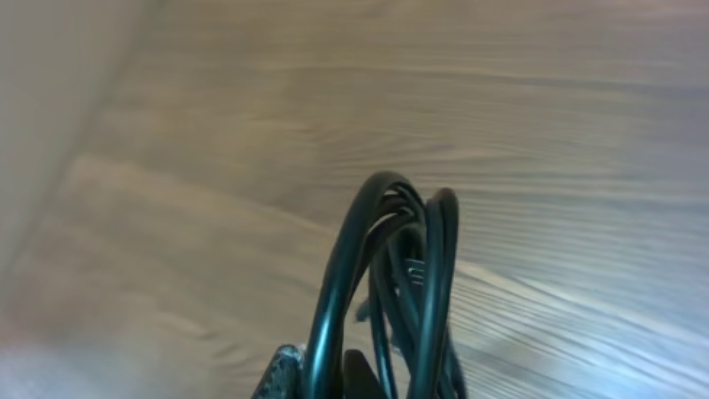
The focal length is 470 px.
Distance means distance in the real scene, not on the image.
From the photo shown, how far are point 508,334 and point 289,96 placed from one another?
416mm

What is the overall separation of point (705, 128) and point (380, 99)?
32.4cm

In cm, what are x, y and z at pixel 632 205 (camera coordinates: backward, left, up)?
(-41.6, -24.1, -0.5)

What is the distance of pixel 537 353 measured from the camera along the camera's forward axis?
399mm

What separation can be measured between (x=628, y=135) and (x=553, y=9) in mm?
181

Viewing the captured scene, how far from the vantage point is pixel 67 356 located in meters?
0.626

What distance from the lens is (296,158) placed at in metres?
0.597

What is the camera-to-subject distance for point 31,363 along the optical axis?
2.131ft

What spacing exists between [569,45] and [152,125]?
24.10 inches

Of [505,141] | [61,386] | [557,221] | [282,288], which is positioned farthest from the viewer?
[61,386]

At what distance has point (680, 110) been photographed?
432mm

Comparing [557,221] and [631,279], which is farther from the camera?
[557,221]

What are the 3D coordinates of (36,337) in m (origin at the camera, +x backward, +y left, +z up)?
(-0.667, 0.466, -0.202)

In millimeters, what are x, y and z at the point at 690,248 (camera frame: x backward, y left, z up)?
(-385, -269, -39)

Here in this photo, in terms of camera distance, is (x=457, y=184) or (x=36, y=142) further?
(x=36, y=142)

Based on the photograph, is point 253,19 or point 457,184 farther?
point 253,19

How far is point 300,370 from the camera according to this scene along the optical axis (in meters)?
0.078

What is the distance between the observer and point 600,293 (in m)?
0.398

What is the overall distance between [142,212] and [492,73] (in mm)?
514

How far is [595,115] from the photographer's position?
1.517 ft

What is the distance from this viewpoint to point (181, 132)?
71.7 centimetres

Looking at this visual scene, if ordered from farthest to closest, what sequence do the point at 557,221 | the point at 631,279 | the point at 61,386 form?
1. the point at 61,386
2. the point at 557,221
3. the point at 631,279

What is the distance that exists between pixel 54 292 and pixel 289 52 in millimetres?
506
